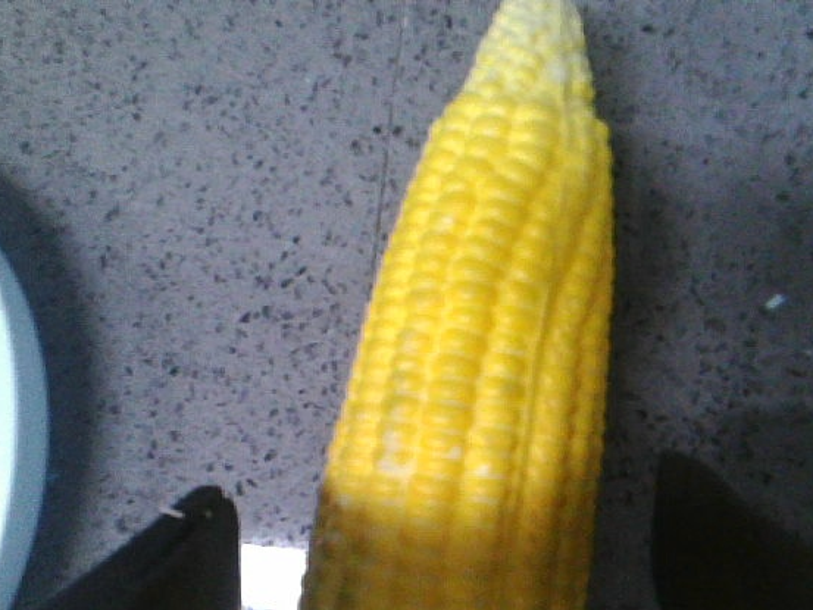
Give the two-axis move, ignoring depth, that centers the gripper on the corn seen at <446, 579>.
The move is 0.1 cm to the left and 0.2 cm down.

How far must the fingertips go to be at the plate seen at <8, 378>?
I estimate 11.9 cm.

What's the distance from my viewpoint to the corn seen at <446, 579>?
Around 10.9 cm.

